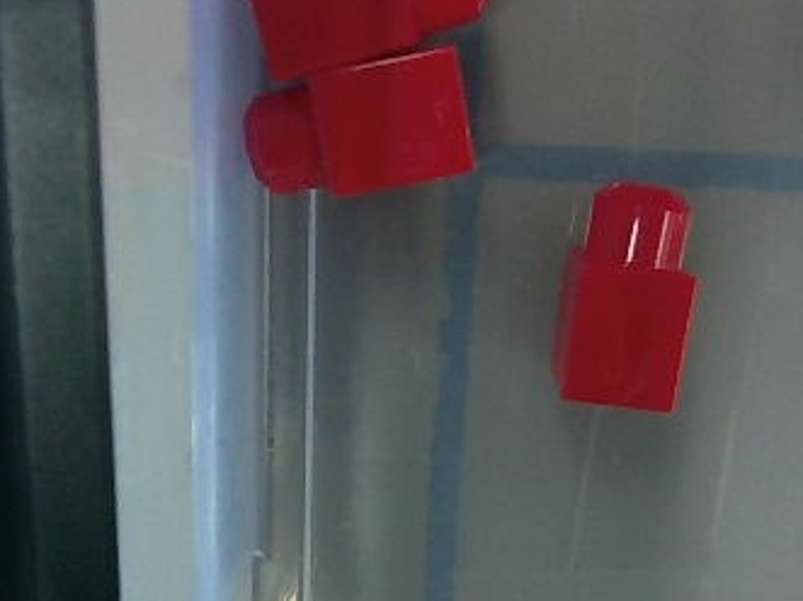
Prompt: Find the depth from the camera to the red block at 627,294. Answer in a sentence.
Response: The red block at 627,294 is at a depth of 10.9 in.

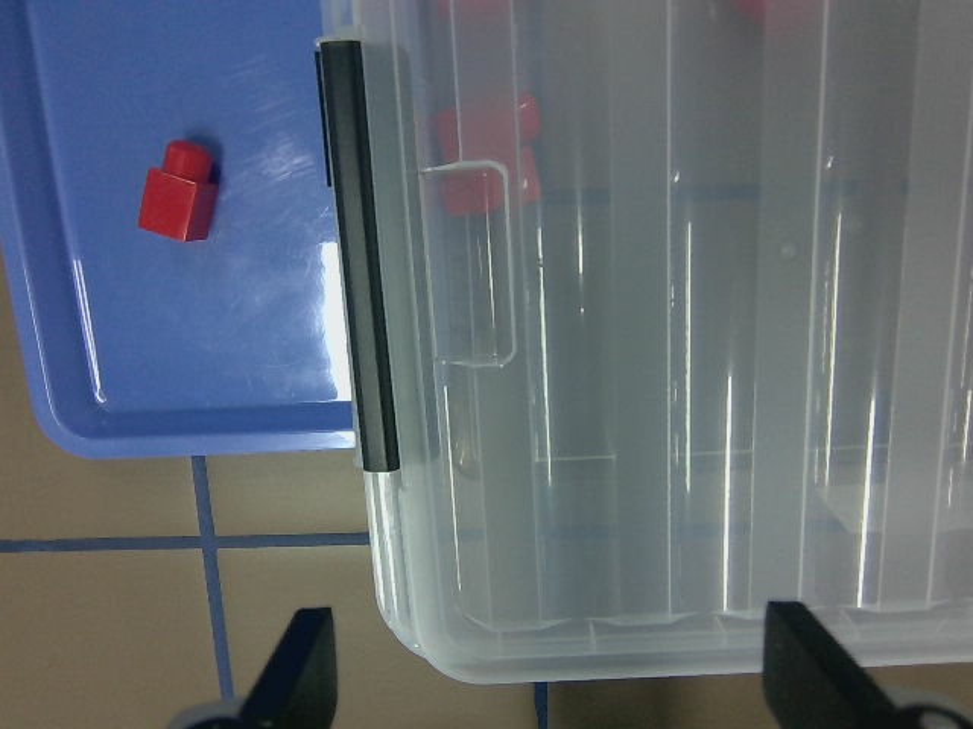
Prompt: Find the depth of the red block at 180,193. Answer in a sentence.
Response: The red block at 180,193 is at a depth of 16.1 in.

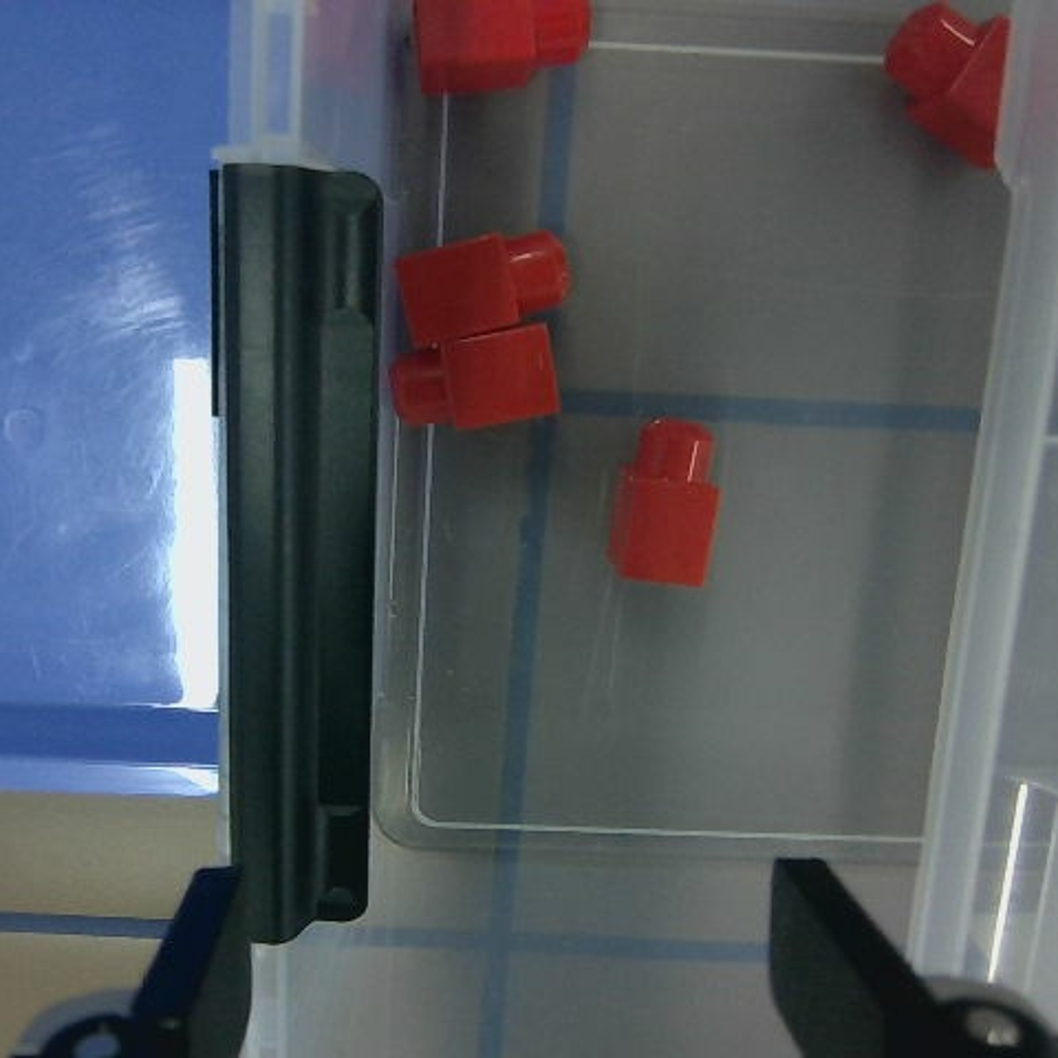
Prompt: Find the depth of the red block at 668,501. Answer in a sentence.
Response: The red block at 668,501 is at a depth of 13.6 in.

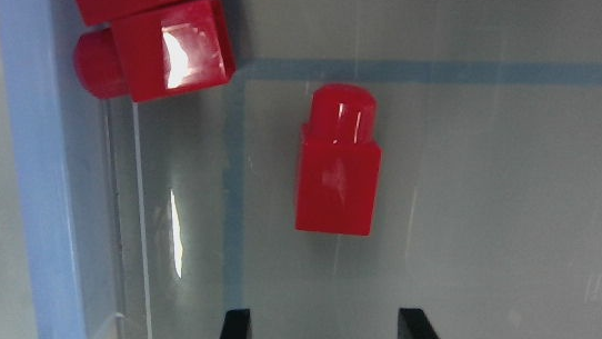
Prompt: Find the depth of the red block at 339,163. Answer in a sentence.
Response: The red block at 339,163 is at a depth of 7.5 in.

